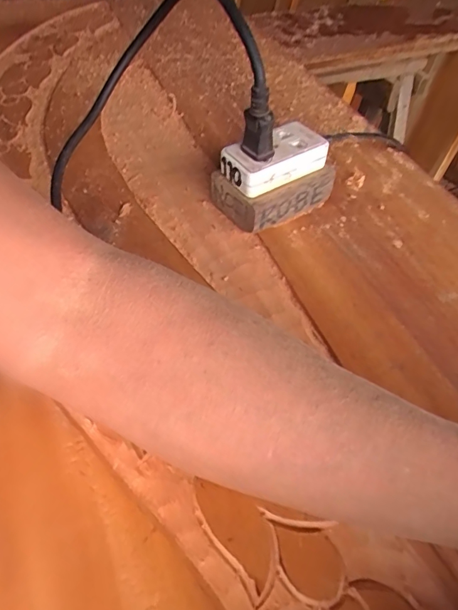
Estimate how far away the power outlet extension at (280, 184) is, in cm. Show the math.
Edge pixels: (210, 192), (329, 146)
Physical size ≈ 10.4 cm
Size in pixels = √((329 − 210)² + (192 − 146)²) = 128 px
Focal length ≈ 430 px
Distance from the camera = focal length × physical size / size in pixels = 430 × 10.4 / 128 = 34.9 cm
